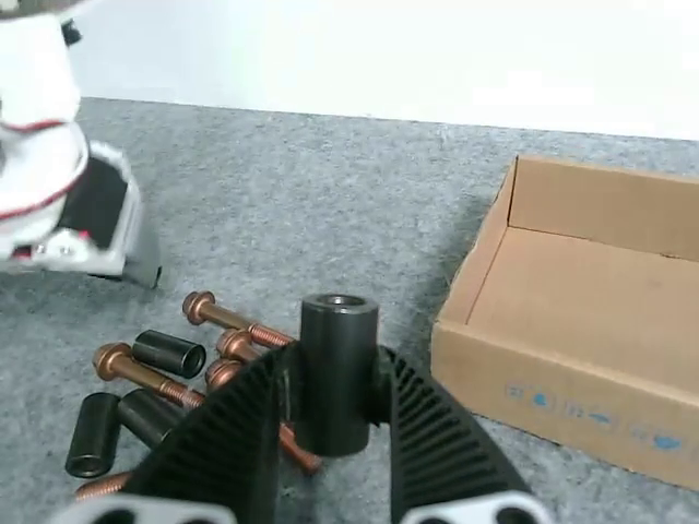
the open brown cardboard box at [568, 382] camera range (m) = 0.179
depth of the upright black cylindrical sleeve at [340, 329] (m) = 0.118
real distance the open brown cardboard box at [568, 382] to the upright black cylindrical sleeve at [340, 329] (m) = 0.105
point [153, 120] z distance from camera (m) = 0.513
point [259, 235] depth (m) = 0.343
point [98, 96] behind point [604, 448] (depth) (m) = 0.389
